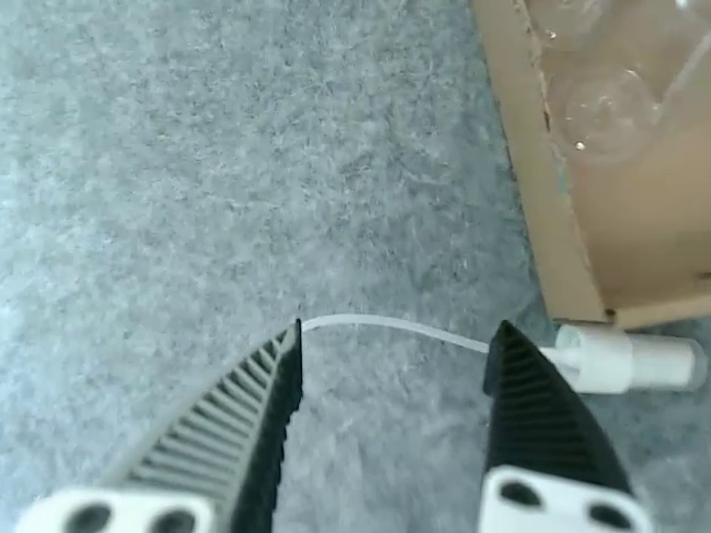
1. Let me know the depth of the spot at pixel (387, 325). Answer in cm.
approximately 19.2 centimeters
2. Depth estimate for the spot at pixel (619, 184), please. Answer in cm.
approximately 20.1 centimeters
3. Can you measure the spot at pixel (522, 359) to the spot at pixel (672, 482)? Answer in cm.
approximately 11.0 centimeters
